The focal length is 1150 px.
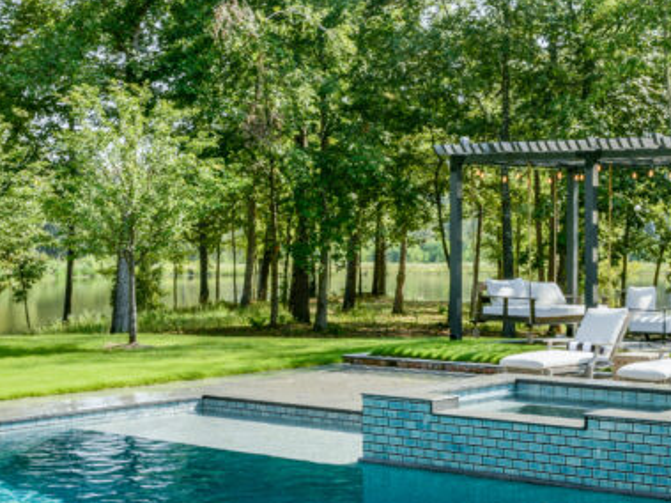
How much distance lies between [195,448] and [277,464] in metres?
1.14

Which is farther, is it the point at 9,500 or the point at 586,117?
the point at 586,117

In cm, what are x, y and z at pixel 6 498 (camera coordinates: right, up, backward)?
(-239, -181, -852)

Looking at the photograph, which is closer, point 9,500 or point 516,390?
point 9,500

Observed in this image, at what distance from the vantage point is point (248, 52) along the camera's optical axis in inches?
885

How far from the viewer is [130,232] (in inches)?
729

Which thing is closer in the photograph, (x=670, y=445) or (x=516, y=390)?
(x=670, y=445)

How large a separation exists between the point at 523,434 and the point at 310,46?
52.1ft

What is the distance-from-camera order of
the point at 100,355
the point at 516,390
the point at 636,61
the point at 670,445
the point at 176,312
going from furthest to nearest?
1. the point at 176,312
2. the point at 636,61
3. the point at 100,355
4. the point at 516,390
5. the point at 670,445

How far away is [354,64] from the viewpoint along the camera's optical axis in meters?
23.7

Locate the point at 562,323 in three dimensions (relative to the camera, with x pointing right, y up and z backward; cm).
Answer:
(362, -115, -1801)

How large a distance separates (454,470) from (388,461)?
60cm

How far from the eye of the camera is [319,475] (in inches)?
354

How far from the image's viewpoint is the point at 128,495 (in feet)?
28.0

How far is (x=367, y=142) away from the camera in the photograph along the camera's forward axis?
76.3 feet

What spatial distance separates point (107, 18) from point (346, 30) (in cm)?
522

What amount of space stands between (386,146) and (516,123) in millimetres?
2813

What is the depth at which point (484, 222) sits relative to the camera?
1356 inches

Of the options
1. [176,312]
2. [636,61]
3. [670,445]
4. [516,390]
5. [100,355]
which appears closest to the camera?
[670,445]

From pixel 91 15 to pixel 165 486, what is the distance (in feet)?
57.2

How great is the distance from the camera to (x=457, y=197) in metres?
17.7

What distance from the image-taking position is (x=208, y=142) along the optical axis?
66.6 ft

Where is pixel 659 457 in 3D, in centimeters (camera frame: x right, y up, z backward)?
(225, -143, -778)
